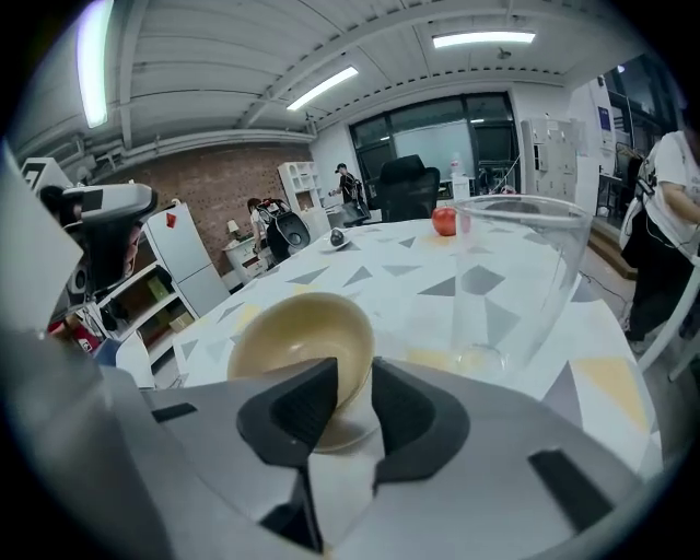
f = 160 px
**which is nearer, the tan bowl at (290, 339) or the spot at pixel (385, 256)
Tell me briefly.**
The tan bowl at (290, 339) is nearer.

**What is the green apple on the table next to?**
The apple is red, not green; it's near the clear glass.

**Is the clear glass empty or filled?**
The clear glass is empty.

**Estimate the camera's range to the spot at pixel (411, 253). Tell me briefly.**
Maybe 34.2 cm.

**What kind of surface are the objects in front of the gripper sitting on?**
A white table surface with grey and yellow geometric shapes

